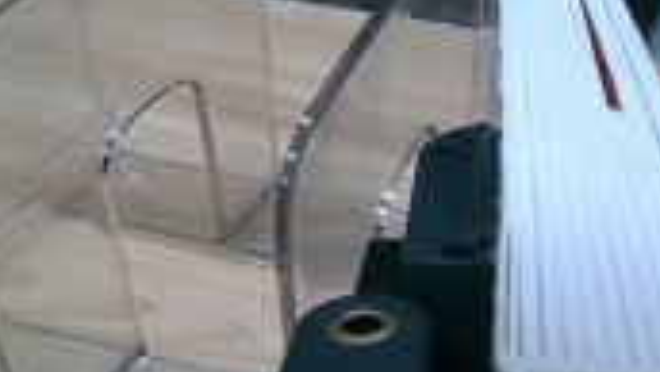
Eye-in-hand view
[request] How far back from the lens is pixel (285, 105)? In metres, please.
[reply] 0.31 metres.
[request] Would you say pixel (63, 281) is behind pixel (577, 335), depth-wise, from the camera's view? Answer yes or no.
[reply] Yes.
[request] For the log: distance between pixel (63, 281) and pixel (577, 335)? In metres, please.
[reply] 0.20 metres.
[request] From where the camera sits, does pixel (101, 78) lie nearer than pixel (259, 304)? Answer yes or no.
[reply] Yes.
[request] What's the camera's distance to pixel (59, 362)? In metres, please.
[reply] 0.24 metres.
